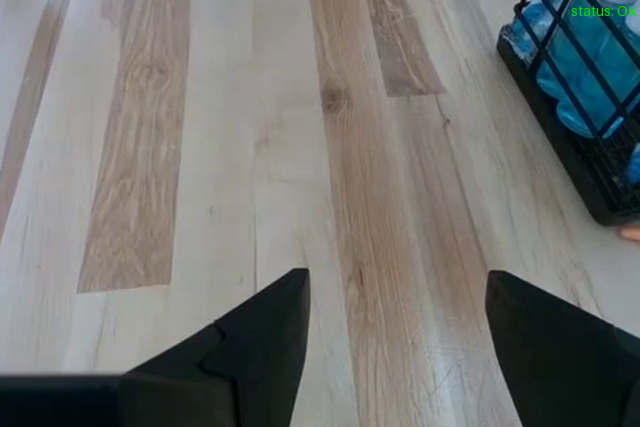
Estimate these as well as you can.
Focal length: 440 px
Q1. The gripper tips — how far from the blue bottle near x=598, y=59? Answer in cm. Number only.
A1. 19.6

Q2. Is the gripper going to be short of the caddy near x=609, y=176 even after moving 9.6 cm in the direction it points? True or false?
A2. true

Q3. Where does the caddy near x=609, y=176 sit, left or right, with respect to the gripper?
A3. right

